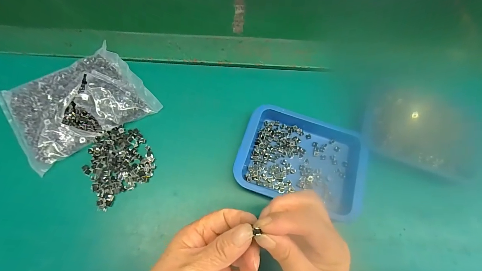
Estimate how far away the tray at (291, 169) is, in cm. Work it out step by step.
Edges: (241, 142), (365, 183)
Physical size: about 16.9 cm
Apparent size = sqrt((365 - 241)^2 + (183 - 142)^2) = 131 px
Focal length: about 240 px
Distance from the camera = focal length * physical size / apparent size = 240 * 16.9 / 131 = 31.0 cm
